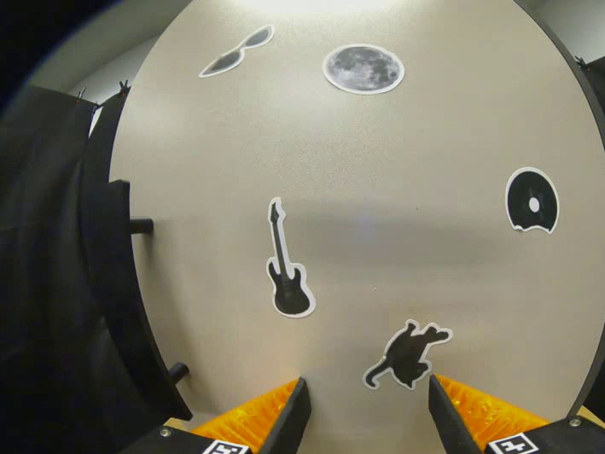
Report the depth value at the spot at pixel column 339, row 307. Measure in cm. Approx. 14.8 cm
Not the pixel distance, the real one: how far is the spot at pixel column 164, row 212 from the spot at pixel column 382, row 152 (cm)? Approx. 14.2 cm
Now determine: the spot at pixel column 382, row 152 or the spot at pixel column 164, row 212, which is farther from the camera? The spot at pixel column 164, row 212
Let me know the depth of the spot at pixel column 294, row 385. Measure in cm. Approx. 14.6 cm
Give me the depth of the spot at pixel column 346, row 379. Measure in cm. Approx. 14.7 cm
